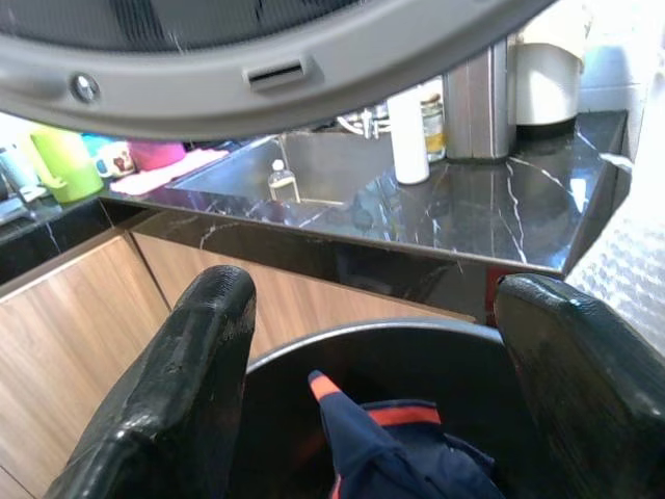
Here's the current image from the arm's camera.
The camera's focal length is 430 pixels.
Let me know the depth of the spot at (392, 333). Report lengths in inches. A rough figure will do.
Roughly 13 inches
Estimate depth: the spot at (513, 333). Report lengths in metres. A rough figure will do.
Roughly 0.09 metres
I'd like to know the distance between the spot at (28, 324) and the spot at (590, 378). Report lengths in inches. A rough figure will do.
Roughly 49 inches
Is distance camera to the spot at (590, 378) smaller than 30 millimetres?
No
